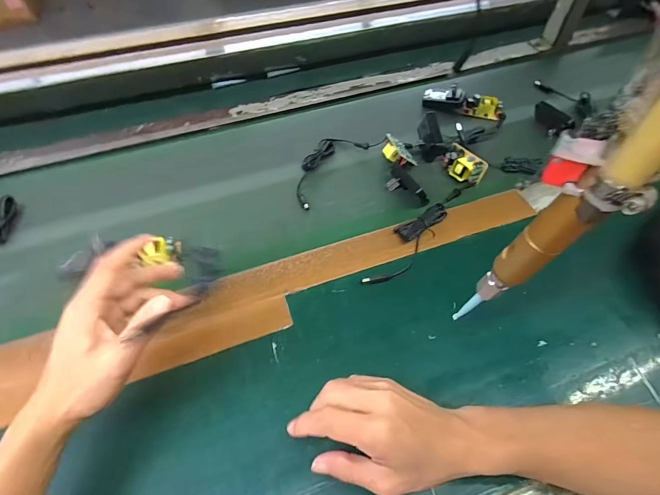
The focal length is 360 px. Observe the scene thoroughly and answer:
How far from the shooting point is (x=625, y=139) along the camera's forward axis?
0.507 feet

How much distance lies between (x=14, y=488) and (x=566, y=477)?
39.7cm

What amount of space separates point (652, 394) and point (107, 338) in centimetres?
50.1

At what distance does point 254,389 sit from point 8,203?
448mm

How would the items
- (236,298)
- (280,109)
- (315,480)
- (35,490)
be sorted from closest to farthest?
(35,490) → (315,480) → (236,298) → (280,109)

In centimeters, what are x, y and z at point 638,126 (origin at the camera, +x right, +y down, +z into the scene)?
(12.7, -5.0, 15.0)

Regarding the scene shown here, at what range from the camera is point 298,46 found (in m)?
0.700

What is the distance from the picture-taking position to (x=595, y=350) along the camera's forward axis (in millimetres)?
386

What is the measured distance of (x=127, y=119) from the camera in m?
0.622

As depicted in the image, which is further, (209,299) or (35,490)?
(209,299)

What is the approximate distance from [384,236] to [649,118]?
13.05 inches

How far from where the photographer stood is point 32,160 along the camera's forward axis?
1.877 ft

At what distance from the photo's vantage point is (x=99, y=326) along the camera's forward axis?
0.934ft

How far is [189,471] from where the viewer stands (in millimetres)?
326

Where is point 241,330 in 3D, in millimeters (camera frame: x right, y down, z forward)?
(-98, 92, 403)

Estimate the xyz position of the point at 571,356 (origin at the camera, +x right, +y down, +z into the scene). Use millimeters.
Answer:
(254, 114, 381)

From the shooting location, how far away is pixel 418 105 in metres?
0.644

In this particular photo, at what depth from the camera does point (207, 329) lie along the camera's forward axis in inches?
15.77

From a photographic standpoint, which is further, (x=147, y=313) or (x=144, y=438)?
(x=144, y=438)

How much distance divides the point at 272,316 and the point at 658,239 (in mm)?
474

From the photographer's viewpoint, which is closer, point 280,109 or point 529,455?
point 529,455

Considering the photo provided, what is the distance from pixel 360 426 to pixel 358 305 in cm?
16.0

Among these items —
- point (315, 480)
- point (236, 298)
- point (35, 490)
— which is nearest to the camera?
point (35, 490)
